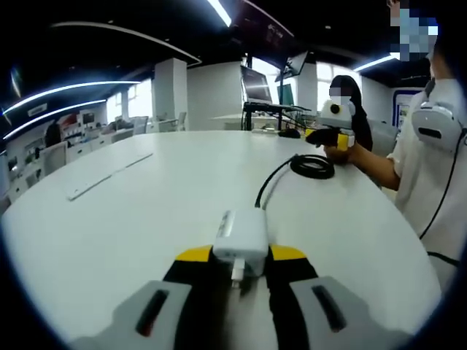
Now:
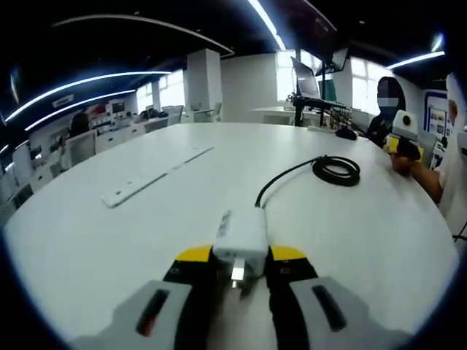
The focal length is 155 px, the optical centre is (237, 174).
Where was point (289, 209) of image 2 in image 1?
[181, 193]
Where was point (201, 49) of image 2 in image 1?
[168, 59]
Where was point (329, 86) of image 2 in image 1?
[287, 90]
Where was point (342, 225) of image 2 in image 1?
[221, 204]
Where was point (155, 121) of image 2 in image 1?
[121, 132]
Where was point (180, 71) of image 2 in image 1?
[148, 81]
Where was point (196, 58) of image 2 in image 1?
[164, 67]
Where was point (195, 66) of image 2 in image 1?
[163, 75]
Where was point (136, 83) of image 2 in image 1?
[106, 93]
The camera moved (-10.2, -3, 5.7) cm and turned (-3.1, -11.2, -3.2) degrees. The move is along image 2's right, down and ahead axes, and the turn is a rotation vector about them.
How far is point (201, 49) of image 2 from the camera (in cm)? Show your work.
Match in image 1: (168, 59)
Lens distortion: too large to triangulate
Depth ~ 328.3 cm
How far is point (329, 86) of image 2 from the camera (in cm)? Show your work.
Match in image 1: (287, 90)
Lens distortion: too large to triangulate
Depth ~ 119.8 cm
